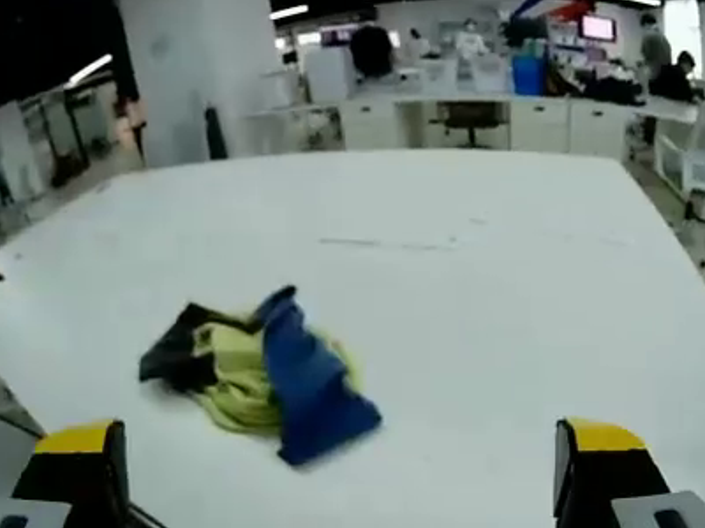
> What's farther from the viewpoint: point column 48, row 143 or point column 363, row 252?
Point column 48, row 143.
> How long would a straight line from point column 342, row 257 to point column 48, row 143 be in metres?
Around 6.58 meters.
> How far does the camera sit from point column 353, row 117 in metres?
Around 2.48 meters.
> How far off is point column 360, row 102 from whoever took this picture in metres?
Around 2.42 meters.
> Let me know the depth of point column 288, row 104. [metres]
Around 2.68 meters.
> Where along the depth axis is point column 342, row 257, counting from the camera in metres?
Around 0.66 meters.
